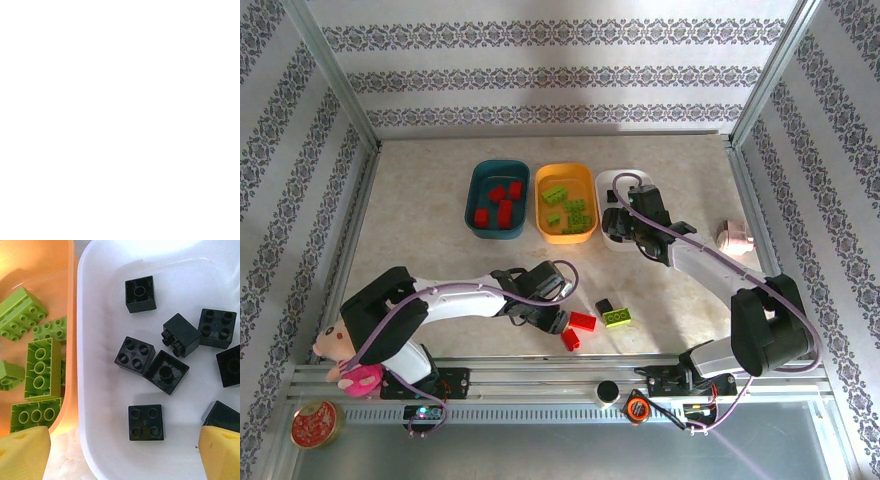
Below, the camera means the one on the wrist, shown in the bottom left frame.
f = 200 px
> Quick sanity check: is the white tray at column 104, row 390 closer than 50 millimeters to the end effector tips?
No.
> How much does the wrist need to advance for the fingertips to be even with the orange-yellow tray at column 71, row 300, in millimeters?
Looks like 122 millimeters.
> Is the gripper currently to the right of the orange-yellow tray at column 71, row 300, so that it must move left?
Yes.
